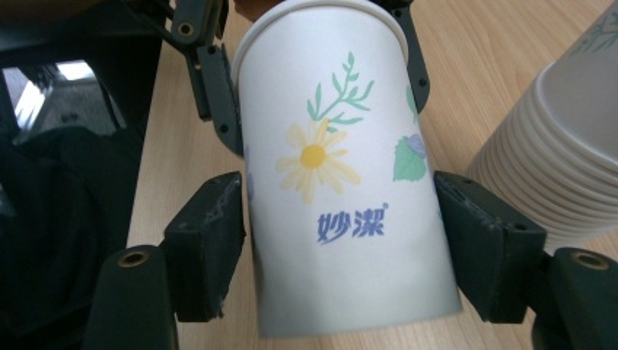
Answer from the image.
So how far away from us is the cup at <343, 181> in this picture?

66 mm

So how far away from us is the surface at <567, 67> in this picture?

126 mm

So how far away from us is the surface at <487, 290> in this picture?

67 mm

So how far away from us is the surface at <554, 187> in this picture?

138 mm

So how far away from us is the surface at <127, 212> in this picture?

258 mm

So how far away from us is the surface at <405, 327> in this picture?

178 mm

